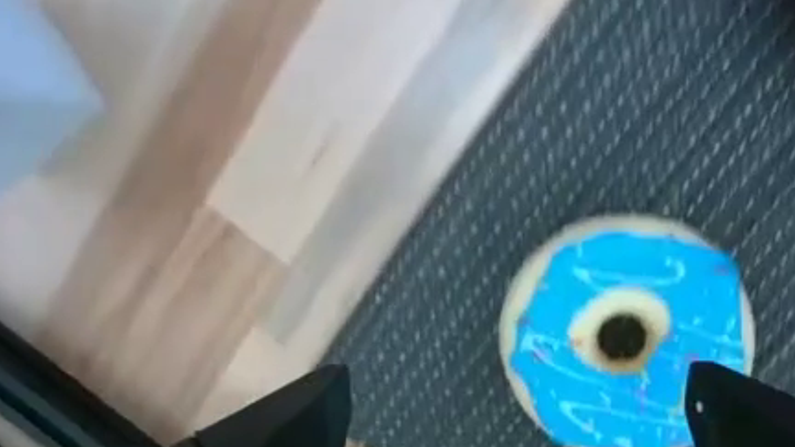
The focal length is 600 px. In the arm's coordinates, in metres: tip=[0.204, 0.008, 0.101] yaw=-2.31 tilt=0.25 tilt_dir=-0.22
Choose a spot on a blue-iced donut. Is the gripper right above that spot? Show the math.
Blue-iced donut: pixel (628, 337)
Going straight down, the gripper lands at: (533, 314)
Gap right in the picture ≈ 0.031 m
Gap up in the picture ≈ -0.007 m
Picture right, in the arm's axes = (cos(yaw), sin(yaw)) = (cos(-2.31), sin(-2.31)) = (-0.674, -0.739)
Picture up, in the arm's axes = (-sin(yaw), cos(yaw)) = (0.739, -0.674)
Move = gap right × picture right + gap up × picture up = 0.031 × (-0.674, -0.739) + (-0.007) × (0.739, -0.674) = (-0.026, -0.018) m
New position = tip + move = (0.204, 0.008) + (-0.026, -0.018) = (0.178, -0.010) m
Distance to move = √((-0.026)² + (-0.018)²) = 0.032 m
Lined up (within 0.02 m)? 0.032 ≥ 0.02, so no
